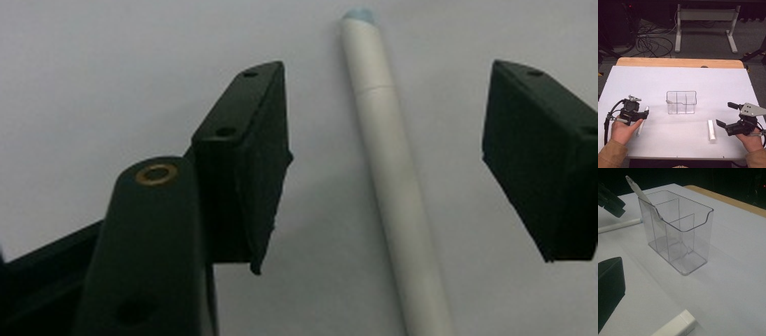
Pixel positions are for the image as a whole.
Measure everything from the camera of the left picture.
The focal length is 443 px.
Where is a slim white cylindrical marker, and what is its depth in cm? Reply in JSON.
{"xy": [387, 168], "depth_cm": 13.1}
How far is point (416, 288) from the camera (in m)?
0.122
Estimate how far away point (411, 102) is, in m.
0.148
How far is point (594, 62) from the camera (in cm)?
15.4
